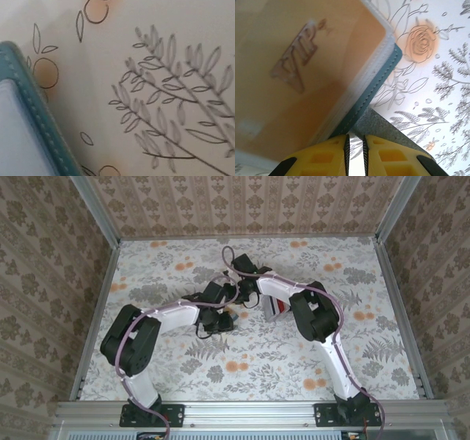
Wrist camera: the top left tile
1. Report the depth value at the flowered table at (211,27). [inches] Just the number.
3.1
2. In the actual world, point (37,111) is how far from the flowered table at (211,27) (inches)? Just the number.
2.3
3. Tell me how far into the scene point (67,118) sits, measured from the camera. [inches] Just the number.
4.1
